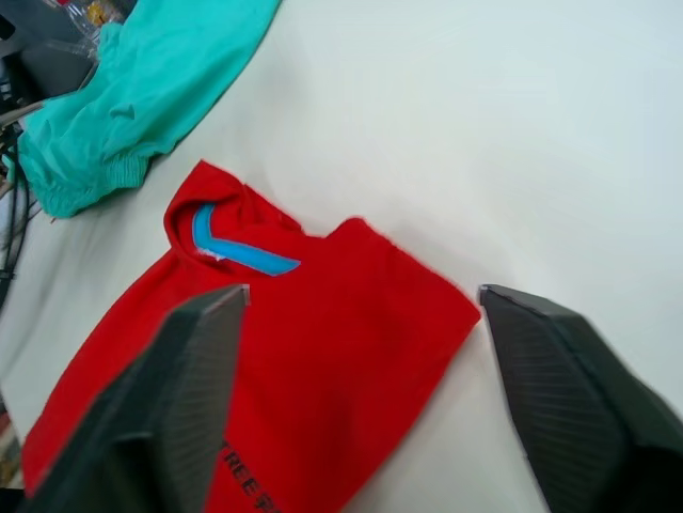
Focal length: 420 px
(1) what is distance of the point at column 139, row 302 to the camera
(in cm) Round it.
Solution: 26
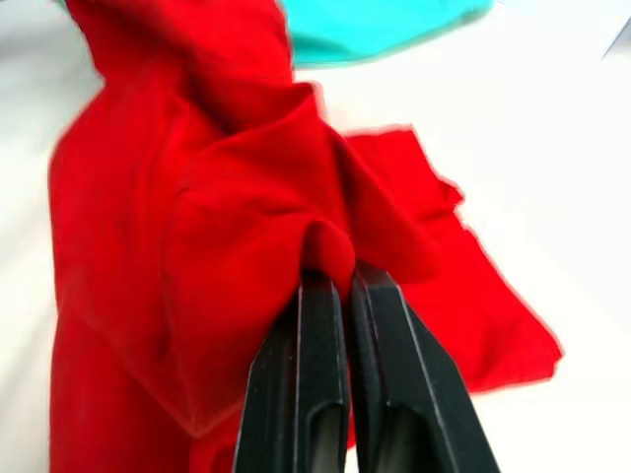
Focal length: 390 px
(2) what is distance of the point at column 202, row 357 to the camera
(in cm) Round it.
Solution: 7
